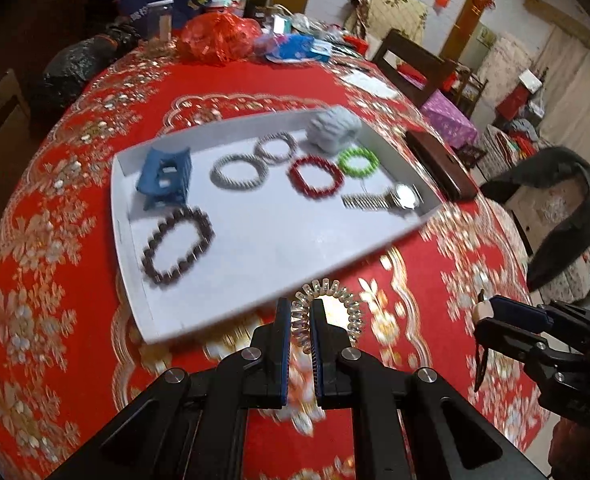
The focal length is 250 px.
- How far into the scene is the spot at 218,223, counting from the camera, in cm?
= 22.6
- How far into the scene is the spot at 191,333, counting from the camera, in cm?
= 17.0
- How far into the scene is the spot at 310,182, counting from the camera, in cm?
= 27.8
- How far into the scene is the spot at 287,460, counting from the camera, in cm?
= 13.1
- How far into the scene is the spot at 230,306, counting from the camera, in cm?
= 18.9
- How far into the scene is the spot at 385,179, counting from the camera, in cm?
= 31.5
